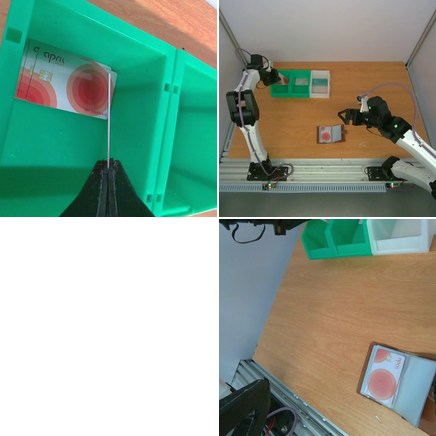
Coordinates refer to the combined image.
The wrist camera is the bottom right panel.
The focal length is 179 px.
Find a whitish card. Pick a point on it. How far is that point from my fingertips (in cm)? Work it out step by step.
Where the fingertips would meet: at (351, 389), depth ≈ 9.5 cm
Whitish card: at (384, 375), depth ≈ 31.2 cm
Forward = object depth - fingertip depth = 31.2 - 9.5 = 21.7 cm
Right of the fingertips ≈ 5.9 cm
Down from the fingertips ≈ 5.2 cm
Total distance = sqrt(forward^2 + right^2 + down^2) = sqrt(21.7^2 + 5.9^2 + 5.2^2) = 23.1 cm
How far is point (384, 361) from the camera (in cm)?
31.9
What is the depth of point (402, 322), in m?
0.332
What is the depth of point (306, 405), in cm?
42.7
